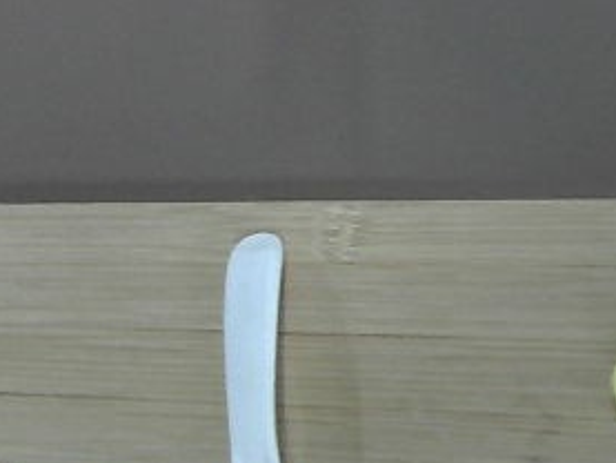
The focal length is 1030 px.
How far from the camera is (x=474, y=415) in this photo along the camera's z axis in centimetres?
31.5

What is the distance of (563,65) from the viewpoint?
320 mm

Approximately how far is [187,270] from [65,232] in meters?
0.046

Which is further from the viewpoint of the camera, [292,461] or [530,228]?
[292,461]

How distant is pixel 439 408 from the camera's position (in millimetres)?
318

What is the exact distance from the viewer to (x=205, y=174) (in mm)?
363

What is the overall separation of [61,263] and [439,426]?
13.9 cm

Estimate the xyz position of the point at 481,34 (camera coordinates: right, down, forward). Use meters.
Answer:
(0.056, -0.064, 0.329)

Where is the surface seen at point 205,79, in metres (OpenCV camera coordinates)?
(-0.035, -0.053, 0.363)

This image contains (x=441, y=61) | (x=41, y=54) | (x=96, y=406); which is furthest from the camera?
(x=41, y=54)

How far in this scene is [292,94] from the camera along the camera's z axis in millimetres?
352

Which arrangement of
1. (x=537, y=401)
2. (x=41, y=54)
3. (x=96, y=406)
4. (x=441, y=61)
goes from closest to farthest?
1. (x=537, y=401)
2. (x=441, y=61)
3. (x=96, y=406)
4. (x=41, y=54)

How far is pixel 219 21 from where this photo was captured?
1.185 ft

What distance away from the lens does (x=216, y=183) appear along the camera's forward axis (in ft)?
1.185

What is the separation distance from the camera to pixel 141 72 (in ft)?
1.218

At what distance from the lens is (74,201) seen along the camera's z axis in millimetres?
380

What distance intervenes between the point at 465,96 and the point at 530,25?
3.1cm

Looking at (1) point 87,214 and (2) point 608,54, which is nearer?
(2) point 608,54

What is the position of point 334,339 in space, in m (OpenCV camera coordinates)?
(0.009, 0.034, 0.330)

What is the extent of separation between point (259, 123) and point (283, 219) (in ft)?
0.129

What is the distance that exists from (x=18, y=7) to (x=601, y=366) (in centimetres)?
24.3

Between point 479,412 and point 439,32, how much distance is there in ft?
0.403

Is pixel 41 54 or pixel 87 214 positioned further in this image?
pixel 41 54
